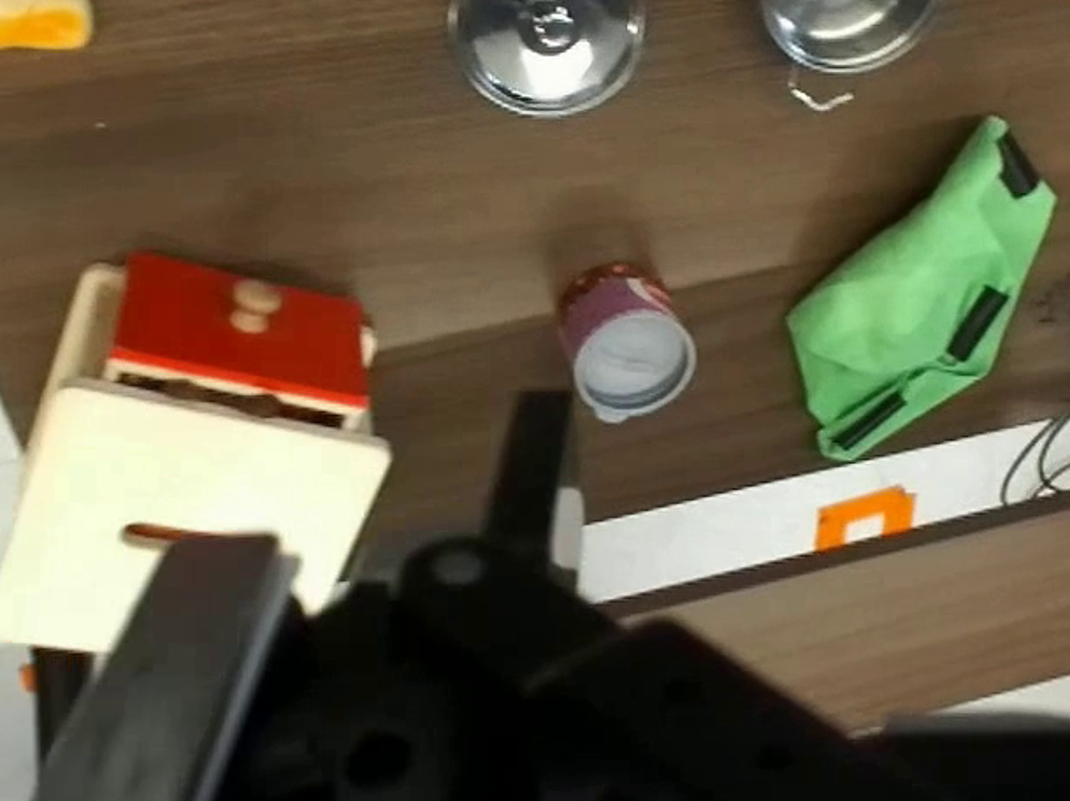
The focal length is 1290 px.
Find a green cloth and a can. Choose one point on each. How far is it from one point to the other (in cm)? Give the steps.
Green cloth: at (926, 294), depth ≈ 76.4 cm
Can: at (631, 341), depth ≈ 70.8 cm
Offset across the image ≈ 17.3 cm
Depth offset = 76.4 − 70.8 = 5.6 cm
Distance = √(offset across the image² + depth offset²) = √(17.3² + 5.6²) = 18.2 cm
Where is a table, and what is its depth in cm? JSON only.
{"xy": [347, 169], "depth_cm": 66.0}
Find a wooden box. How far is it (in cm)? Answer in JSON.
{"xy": [188, 494], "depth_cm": 61.1}
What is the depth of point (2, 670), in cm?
173.1
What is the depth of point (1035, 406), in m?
0.89
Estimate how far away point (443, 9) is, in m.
0.63
